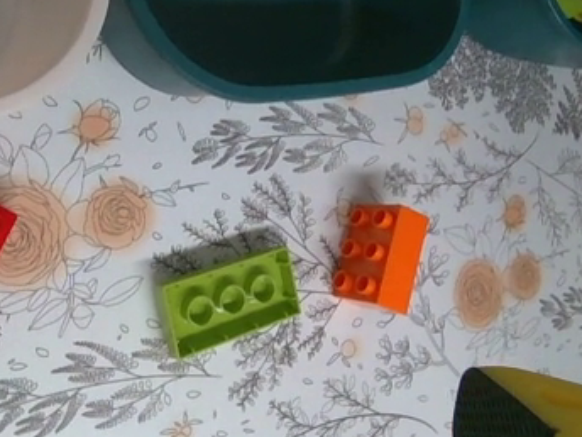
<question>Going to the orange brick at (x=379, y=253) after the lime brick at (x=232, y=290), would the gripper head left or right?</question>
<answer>Right</answer>
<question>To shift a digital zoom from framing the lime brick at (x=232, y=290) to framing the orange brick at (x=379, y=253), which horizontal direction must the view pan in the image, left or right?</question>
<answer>Right</answer>
